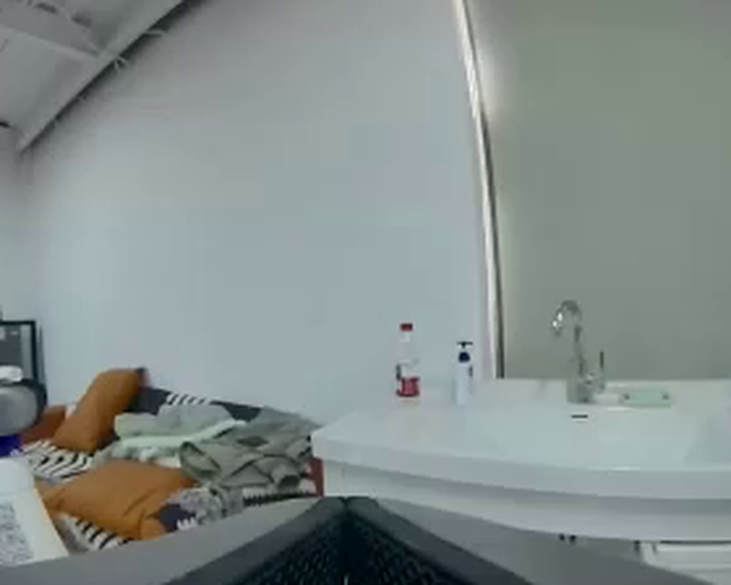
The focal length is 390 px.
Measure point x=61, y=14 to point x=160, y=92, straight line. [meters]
About 0.95 metres

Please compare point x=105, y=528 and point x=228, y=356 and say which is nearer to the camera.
Point x=105, y=528

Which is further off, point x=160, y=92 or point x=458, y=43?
Point x=160, y=92

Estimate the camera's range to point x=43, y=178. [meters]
About 2.71 metres

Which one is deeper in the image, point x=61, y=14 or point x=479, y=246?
Point x=61, y=14

